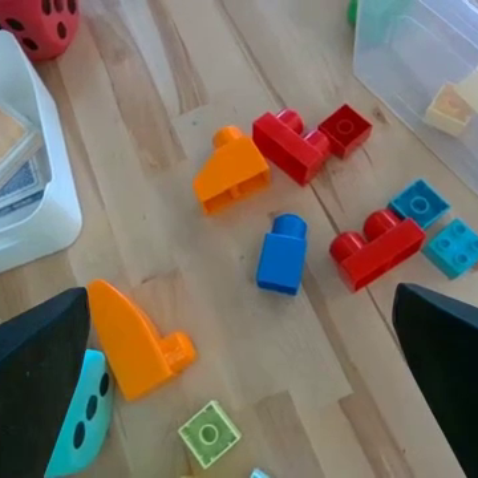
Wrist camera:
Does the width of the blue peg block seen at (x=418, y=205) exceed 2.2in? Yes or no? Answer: no
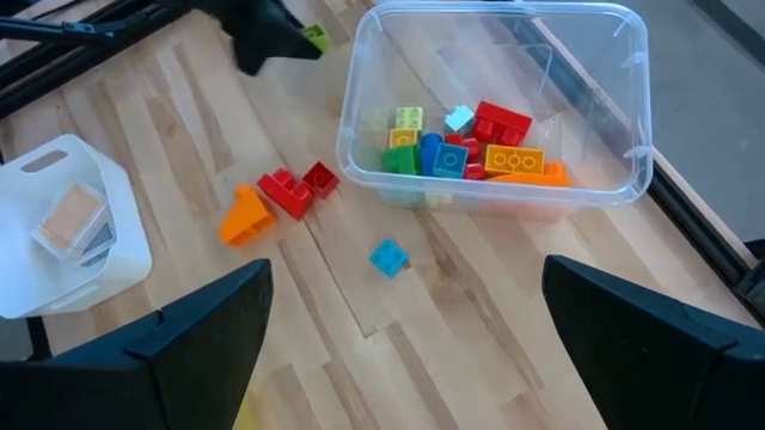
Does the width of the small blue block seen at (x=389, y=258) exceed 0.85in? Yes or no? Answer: yes
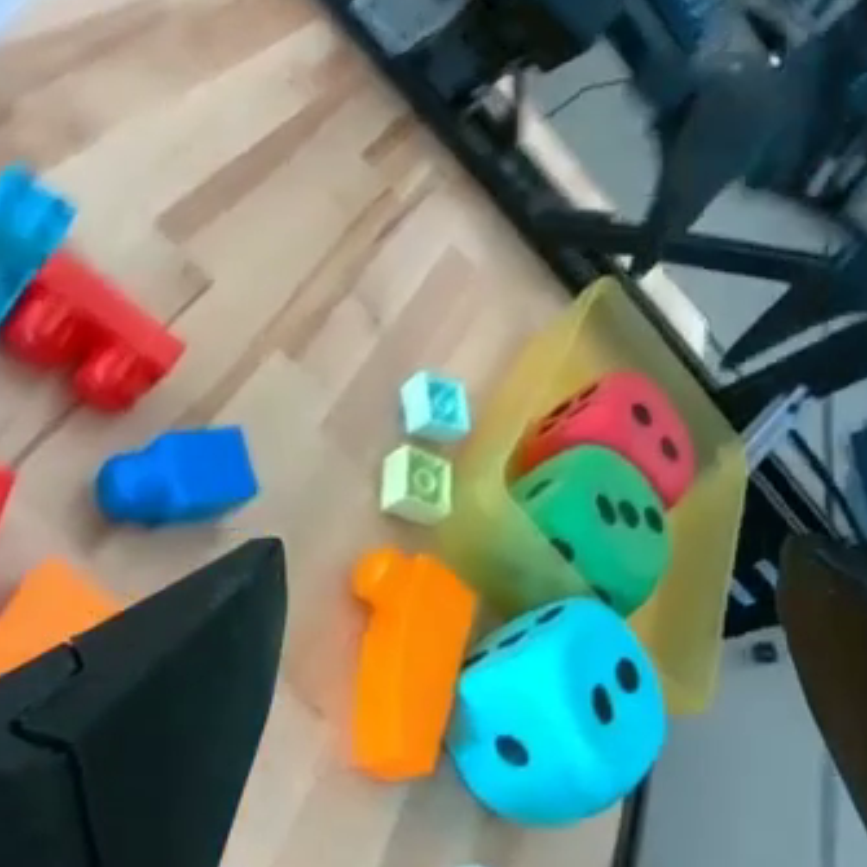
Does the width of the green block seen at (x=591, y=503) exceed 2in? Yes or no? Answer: yes
